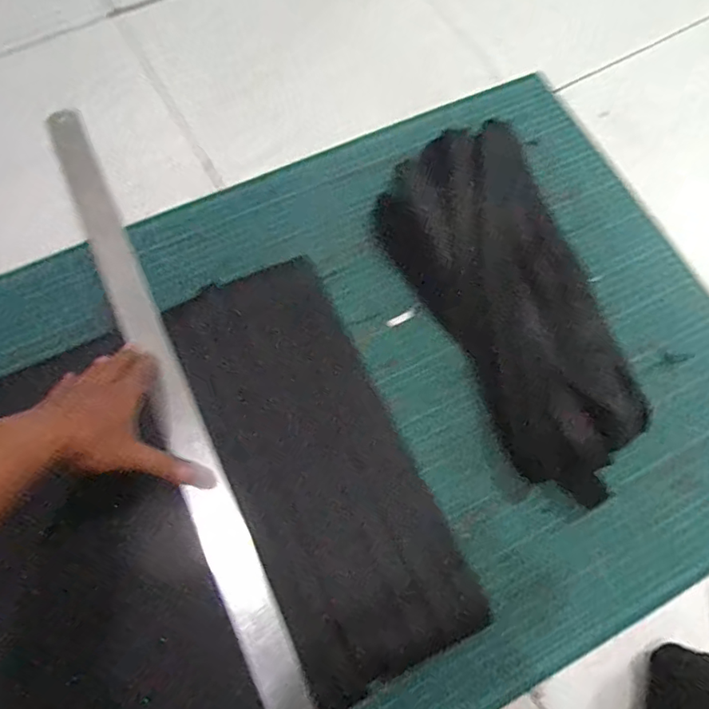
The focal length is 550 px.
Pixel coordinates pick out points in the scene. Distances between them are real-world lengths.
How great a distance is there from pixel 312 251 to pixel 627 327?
36.4 cm

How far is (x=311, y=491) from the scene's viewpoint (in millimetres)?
545

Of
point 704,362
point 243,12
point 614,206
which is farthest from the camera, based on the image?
point 243,12

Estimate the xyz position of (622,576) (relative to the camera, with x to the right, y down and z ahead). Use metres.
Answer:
(0.254, 0.210, 0.521)

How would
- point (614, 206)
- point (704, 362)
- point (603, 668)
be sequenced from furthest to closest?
point (614, 206), point (704, 362), point (603, 668)

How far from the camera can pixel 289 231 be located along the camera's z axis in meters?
0.633

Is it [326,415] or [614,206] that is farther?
[614,206]

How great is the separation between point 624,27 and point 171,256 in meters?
0.710

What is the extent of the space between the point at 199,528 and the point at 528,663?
0.320m

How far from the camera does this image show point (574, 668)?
0.495m

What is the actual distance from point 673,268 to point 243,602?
0.584 metres

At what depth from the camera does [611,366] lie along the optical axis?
567 mm

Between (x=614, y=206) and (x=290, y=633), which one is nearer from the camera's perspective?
(x=290, y=633)

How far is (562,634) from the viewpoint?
0.503 meters

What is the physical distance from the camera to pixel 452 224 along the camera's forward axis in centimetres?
62.4

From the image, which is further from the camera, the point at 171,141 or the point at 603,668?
the point at 171,141

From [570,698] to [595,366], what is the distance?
1.011 feet

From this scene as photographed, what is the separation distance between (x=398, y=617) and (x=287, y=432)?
0.664ft

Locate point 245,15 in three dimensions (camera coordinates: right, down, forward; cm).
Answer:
(-14.9, -46.4, 75.2)

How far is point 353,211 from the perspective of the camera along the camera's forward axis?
637 millimetres

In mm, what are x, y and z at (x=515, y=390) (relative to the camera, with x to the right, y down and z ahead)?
(167, 38, 570)

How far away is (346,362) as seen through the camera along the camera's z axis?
58.2 centimetres

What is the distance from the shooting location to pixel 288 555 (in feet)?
1.709
